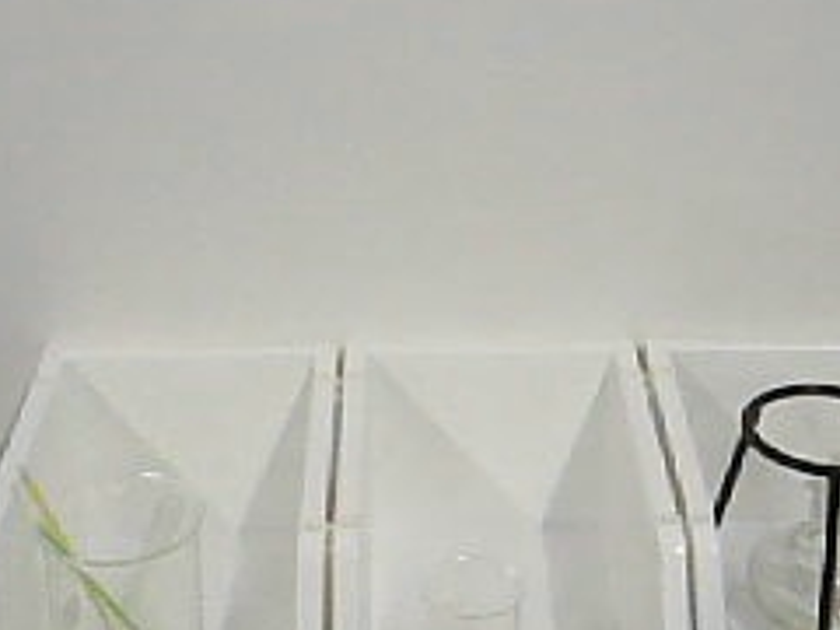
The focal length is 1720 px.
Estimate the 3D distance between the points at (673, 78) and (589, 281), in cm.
11.6
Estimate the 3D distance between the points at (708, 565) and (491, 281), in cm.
21.9
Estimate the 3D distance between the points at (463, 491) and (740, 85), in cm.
26.4
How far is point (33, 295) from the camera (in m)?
0.89
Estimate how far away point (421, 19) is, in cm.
84.4
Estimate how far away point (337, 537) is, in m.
0.76
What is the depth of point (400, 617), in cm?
87.9
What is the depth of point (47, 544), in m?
0.78
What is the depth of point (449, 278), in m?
0.90
